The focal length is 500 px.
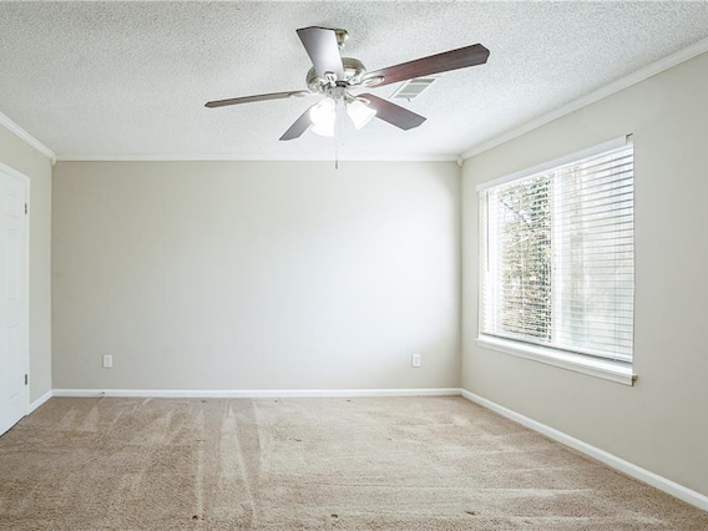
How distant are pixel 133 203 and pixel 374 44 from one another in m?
3.19

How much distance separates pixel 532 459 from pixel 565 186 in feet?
6.21

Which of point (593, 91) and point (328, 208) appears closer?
point (593, 91)

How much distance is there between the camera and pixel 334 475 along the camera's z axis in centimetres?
294

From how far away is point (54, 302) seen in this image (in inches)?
182

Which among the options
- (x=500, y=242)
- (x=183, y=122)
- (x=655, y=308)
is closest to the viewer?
(x=655, y=308)

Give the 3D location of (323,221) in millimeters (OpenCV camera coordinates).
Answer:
(-302, -434, 4848)

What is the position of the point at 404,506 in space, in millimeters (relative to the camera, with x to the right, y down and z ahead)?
(259, 1246, 2570)

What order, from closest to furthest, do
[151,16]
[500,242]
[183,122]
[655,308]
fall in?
[151,16] < [655,308] < [183,122] < [500,242]

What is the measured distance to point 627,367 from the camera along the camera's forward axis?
3087mm

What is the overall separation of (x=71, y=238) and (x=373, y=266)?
9.54 feet

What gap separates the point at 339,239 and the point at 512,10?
2.91 meters

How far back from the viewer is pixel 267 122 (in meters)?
3.76

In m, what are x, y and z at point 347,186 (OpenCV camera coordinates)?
(-0.07, -0.78, 4.88)

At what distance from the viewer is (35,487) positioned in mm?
2688

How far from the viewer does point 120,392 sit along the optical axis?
183 inches

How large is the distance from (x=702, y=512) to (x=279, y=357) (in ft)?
11.0

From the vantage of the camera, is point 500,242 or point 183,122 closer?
point 183,122

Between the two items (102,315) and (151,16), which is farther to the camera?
(102,315)

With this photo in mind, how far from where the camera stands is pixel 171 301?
472 centimetres

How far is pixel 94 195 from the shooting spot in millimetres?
4671

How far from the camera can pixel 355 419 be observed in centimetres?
409

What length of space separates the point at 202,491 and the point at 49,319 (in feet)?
9.42
